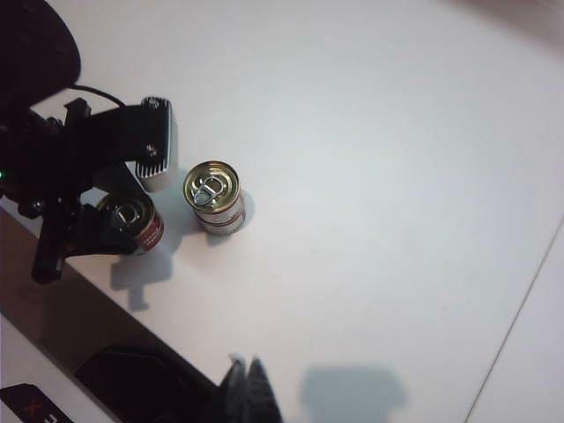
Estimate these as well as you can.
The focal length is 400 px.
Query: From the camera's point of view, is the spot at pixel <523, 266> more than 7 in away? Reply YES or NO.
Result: YES
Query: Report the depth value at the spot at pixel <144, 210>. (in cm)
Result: 36.8 cm
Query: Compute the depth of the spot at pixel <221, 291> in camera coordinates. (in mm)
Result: 418 mm
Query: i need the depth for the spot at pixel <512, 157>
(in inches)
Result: 19.3 in
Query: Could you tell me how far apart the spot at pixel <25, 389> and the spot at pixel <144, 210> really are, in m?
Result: 0.205 m
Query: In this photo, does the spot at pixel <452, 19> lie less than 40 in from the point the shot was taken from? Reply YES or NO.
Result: YES
